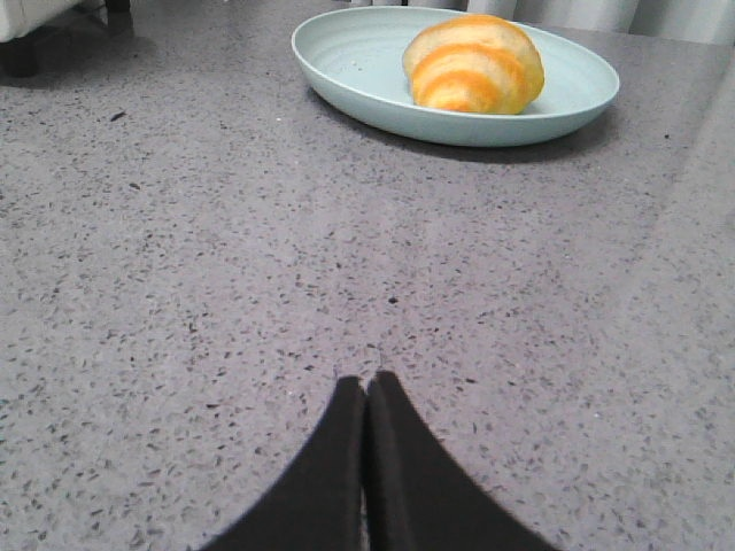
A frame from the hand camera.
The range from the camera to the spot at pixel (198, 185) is 25.8 cm.
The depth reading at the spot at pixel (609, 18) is 54.6 cm.
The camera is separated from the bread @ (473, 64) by 30.8 cm.
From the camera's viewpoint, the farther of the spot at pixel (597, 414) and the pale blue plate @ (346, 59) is the pale blue plate @ (346, 59).
